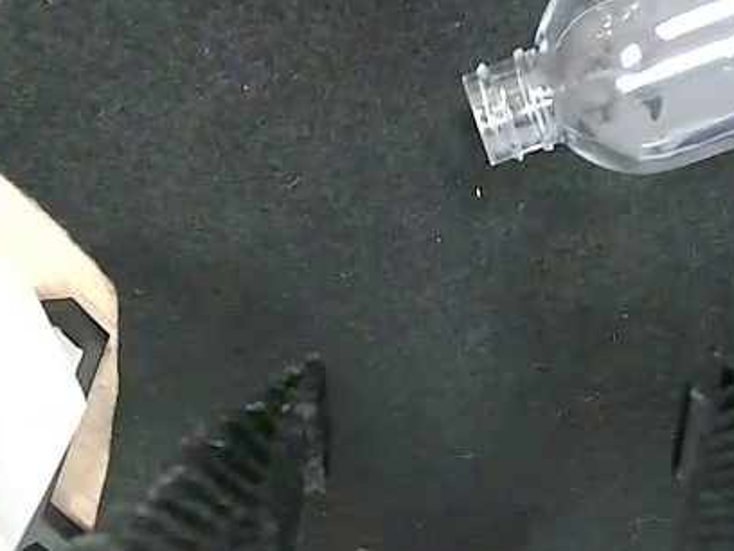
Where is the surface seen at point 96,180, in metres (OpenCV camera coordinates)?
(-0.060, -0.021, 0.185)

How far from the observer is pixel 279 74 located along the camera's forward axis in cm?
17.5

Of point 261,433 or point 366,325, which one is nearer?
point 261,433

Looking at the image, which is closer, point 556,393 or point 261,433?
point 261,433

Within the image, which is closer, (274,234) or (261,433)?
(261,433)

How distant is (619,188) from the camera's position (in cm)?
18.6

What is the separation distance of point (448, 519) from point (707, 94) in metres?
0.138

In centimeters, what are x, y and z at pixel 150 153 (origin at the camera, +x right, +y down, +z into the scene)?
(-4.8, -2.7, 18.2)

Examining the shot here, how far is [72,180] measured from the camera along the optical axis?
18.5 cm

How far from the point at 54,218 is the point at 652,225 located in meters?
0.138

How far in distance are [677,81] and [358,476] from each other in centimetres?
13.3

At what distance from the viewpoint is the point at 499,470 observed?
22.1 centimetres

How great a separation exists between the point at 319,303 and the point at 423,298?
0.083ft

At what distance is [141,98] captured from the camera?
0.177m

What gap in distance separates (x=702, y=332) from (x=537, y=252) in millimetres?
49

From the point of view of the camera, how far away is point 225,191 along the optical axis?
186 millimetres

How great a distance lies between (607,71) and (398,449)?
0.117m

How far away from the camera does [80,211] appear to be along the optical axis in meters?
0.188

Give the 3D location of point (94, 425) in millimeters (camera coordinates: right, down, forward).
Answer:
(-70, 39, 215)

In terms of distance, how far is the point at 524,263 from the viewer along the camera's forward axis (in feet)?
0.638

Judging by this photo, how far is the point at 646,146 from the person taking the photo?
14.7 cm
